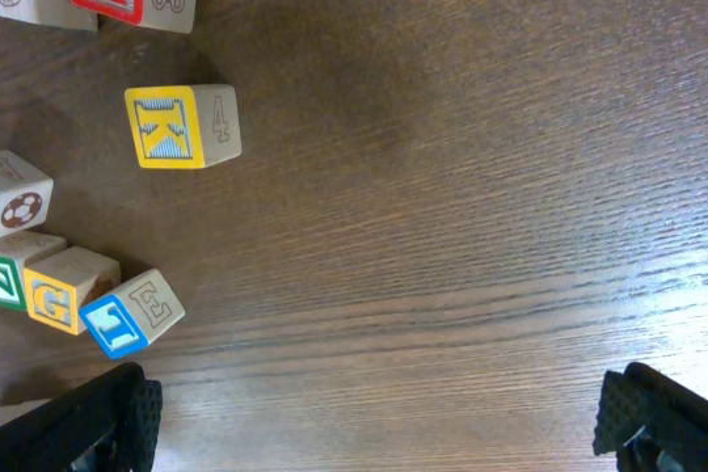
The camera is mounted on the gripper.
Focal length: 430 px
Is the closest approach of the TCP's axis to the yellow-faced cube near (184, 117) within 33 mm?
No
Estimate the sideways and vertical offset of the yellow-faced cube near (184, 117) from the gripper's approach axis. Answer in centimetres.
Aligning the claw with the yellow-faced cube near (184, 117) in the gripper frame takes 6.4 cm left and 4.6 cm up.
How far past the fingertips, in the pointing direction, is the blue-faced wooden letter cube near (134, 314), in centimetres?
About 9.5 cm, forward only.
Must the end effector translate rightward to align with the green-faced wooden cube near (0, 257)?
No
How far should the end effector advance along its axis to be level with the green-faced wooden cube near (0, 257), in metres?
I'd say 0.110 m.
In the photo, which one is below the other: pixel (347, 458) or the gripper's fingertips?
In the photo, pixel (347, 458) is below the gripper's fingertips.
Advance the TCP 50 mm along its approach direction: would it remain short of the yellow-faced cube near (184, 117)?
Yes
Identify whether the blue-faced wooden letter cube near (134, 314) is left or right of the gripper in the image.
For the blue-faced wooden letter cube near (134, 314), it's left.
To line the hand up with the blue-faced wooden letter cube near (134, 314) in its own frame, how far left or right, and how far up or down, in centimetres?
To center the blue-faced wooden letter cube near (134, 314) on the tool axis, the gripper moves 10.6 cm left and 4.7 cm down.
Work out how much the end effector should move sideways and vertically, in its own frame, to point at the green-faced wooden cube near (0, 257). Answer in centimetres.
The sideways and vertical offset from the gripper's axis to the green-faced wooden cube near (0, 257) is 17.5 cm left and 2.5 cm down.
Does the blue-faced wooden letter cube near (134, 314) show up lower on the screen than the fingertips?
No.
